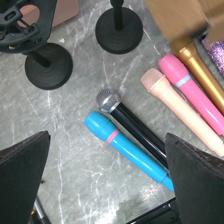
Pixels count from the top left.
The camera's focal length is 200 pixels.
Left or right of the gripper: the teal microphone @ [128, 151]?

Right for the teal microphone @ [128, 151].

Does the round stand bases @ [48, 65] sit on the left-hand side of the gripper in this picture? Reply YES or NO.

YES

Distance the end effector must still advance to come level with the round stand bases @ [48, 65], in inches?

About 11.2 in, forward only.

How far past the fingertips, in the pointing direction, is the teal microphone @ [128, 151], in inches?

The teal microphone @ [128, 151] is 4.7 in ahead.

